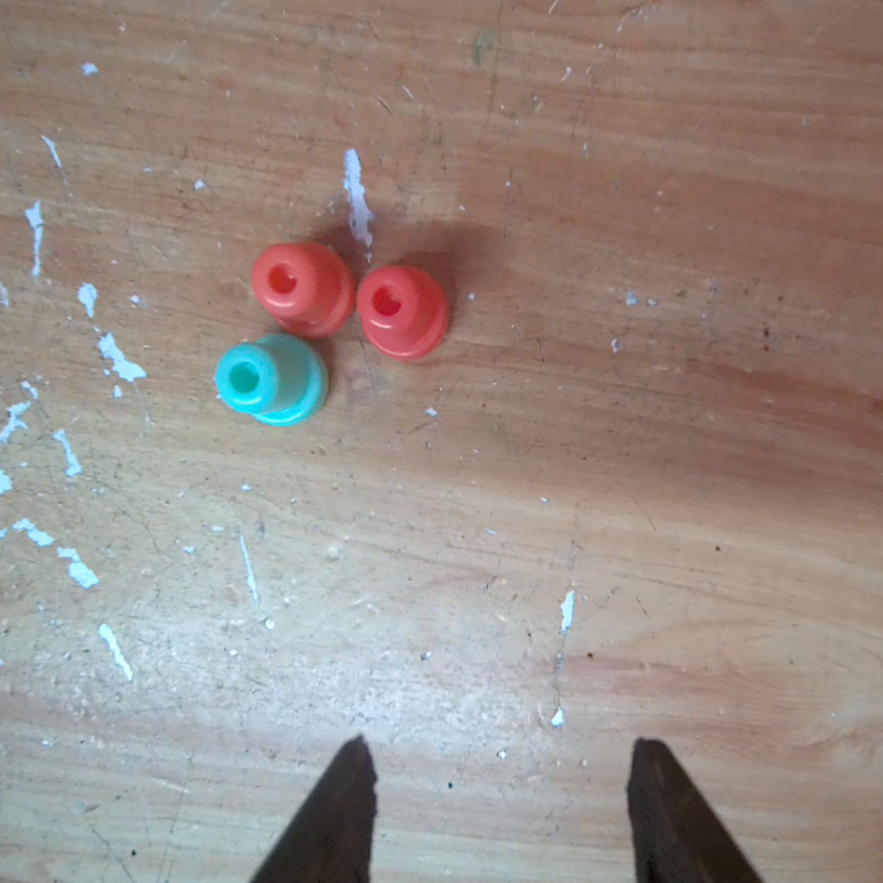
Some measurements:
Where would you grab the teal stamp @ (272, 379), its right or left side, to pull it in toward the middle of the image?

Right

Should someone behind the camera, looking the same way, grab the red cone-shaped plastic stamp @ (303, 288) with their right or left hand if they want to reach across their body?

Right

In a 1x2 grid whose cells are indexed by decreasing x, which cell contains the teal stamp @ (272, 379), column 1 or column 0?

Column 1

